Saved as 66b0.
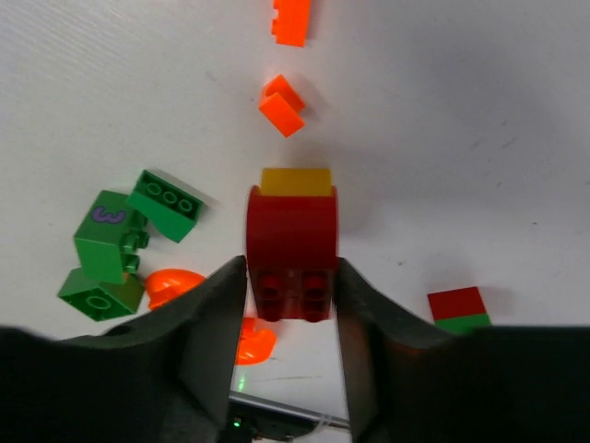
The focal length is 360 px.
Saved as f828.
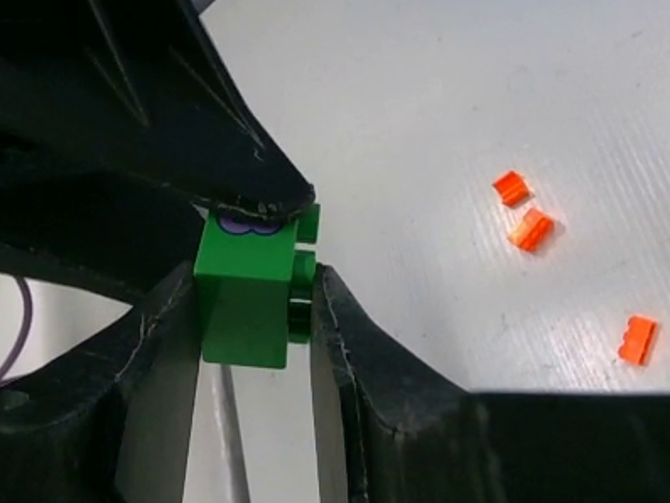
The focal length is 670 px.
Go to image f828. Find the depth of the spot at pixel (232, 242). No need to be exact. The scene depth at the spot at pixel (232, 242) is 135 mm.
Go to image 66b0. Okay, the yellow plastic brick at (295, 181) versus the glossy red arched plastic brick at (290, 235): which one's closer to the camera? Of the yellow plastic brick at (295, 181) and the glossy red arched plastic brick at (290, 235), the one in front from the camera's view is the glossy red arched plastic brick.
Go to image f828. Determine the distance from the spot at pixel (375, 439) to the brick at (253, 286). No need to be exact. The spot at pixel (375, 439) and the brick at (253, 286) are 80 mm apart.
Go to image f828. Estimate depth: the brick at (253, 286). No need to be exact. Measured from the camera, the brick at (253, 286) is 130 mm away.
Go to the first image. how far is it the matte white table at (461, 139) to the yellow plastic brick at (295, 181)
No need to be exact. The 3D distance between the matte white table at (461, 139) and the yellow plastic brick at (295, 181) comes to 73 mm.
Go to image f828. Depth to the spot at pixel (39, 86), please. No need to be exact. The spot at pixel (39, 86) has a depth from the camera of 124 mm.
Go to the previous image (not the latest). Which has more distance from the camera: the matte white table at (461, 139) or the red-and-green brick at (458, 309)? Given the red-and-green brick at (458, 309) and the matte white table at (461, 139), the farther one from the lens is the red-and-green brick.
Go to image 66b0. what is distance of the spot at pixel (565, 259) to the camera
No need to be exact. The spot at pixel (565, 259) has a depth from the camera of 211 mm.
